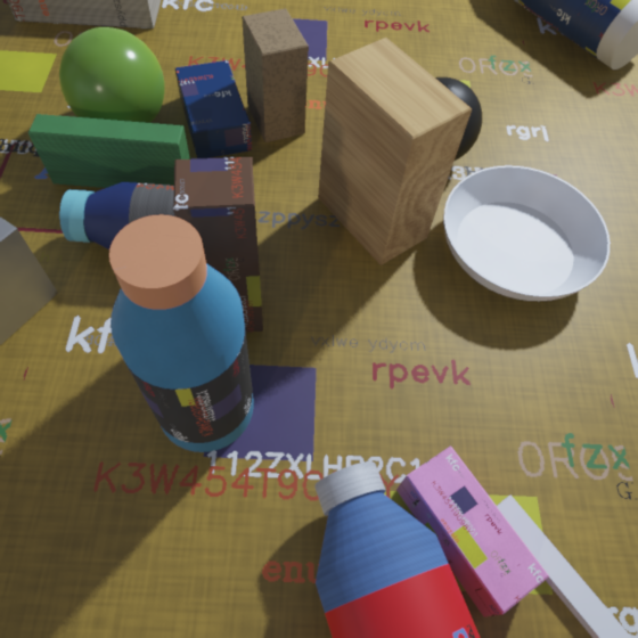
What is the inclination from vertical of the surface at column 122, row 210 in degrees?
65 degrees
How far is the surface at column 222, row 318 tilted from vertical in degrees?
24 degrees
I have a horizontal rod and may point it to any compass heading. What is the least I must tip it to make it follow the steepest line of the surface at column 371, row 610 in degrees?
27 degrees
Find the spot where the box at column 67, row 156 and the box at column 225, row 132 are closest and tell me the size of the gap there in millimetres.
15 millimetres
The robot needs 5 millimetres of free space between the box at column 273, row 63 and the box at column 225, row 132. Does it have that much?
yes
